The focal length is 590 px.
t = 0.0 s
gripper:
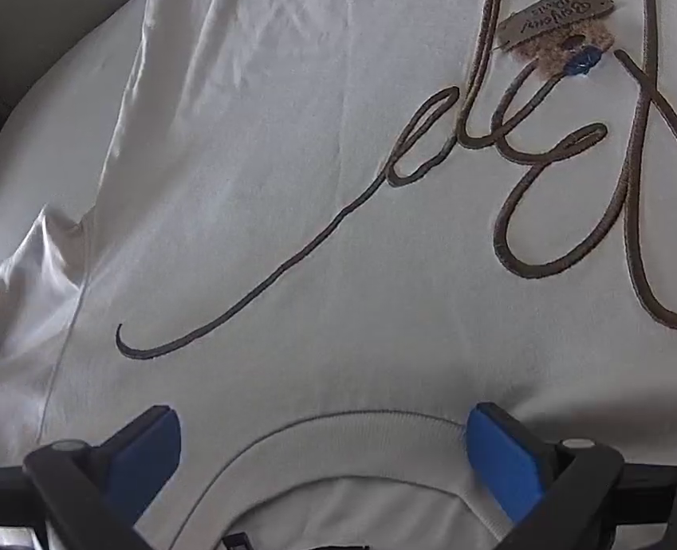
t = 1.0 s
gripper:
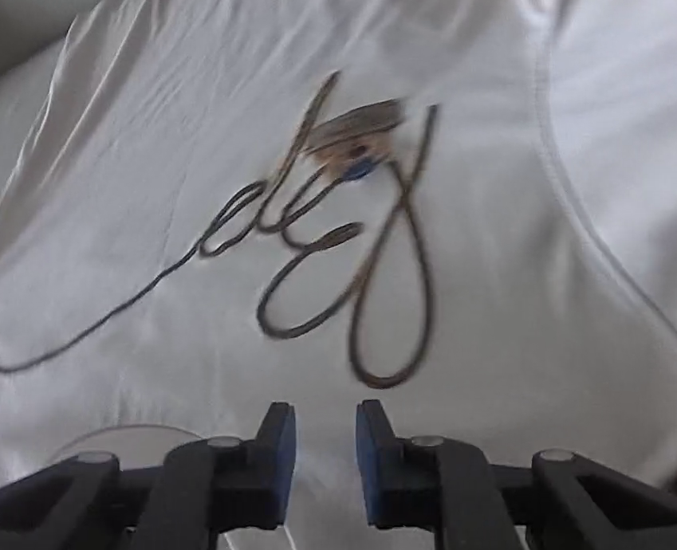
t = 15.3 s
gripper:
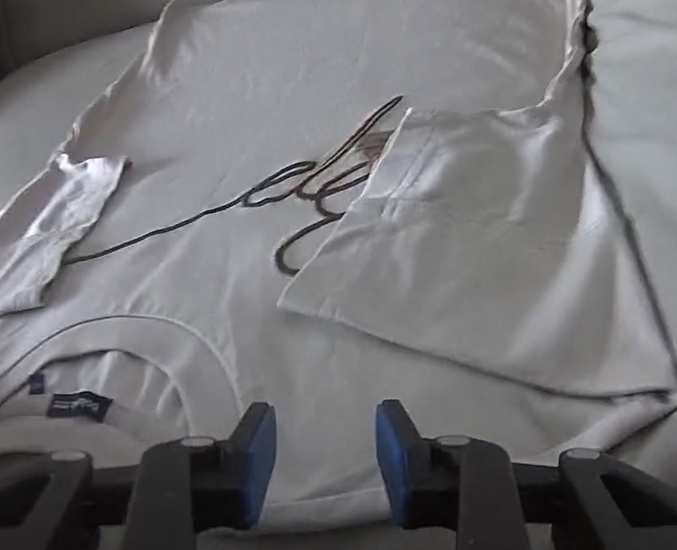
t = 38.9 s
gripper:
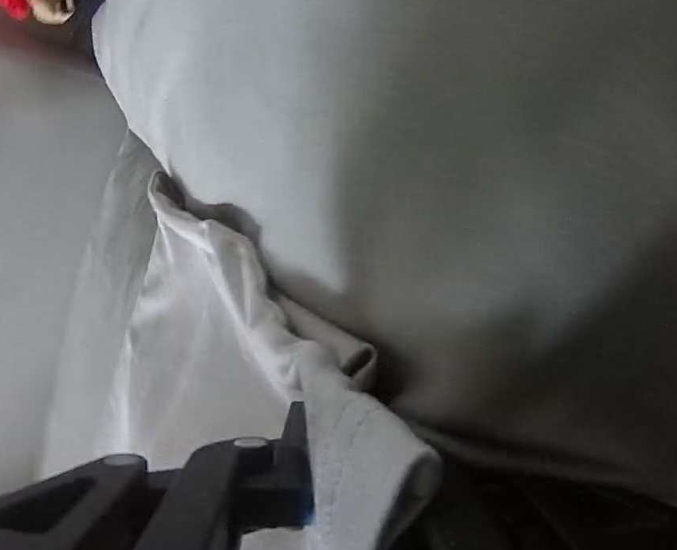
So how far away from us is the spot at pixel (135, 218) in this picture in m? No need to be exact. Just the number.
0.44
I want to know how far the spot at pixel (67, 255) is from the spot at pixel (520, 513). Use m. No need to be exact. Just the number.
0.59
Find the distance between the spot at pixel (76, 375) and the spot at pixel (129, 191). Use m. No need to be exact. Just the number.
0.18
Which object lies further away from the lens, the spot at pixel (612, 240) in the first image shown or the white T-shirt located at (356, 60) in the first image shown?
white T-shirt located at (356, 60) in the first image shown
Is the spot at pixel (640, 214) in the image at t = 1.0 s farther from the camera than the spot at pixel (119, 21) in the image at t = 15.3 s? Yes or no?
no
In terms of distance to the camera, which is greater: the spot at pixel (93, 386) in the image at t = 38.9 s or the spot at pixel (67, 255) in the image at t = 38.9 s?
spot at pixel (67, 255) in the image at t = 38.9 s
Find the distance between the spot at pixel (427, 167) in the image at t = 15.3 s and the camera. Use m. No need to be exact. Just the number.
0.27
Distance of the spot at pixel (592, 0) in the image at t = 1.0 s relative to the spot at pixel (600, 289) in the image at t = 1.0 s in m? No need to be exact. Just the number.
0.14
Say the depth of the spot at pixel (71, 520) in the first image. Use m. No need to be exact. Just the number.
0.07
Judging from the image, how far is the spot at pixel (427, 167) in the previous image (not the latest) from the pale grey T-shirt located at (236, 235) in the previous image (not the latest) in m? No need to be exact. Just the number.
0.10
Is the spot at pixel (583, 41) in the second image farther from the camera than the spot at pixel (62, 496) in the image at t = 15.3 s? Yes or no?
yes
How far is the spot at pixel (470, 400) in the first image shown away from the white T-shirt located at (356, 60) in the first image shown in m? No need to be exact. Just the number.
0.18
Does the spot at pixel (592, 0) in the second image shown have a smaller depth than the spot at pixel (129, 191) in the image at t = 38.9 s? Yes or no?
yes
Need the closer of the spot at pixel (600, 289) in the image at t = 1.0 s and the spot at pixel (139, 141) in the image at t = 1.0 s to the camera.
spot at pixel (600, 289) in the image at t = 1.0 s
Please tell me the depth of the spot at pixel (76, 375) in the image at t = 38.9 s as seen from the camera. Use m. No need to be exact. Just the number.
0.51
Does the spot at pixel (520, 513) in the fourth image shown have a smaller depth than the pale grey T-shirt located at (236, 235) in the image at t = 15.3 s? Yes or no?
yes
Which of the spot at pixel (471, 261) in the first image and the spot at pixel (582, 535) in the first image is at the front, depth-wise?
spot at pixel (582, 535) in the first image
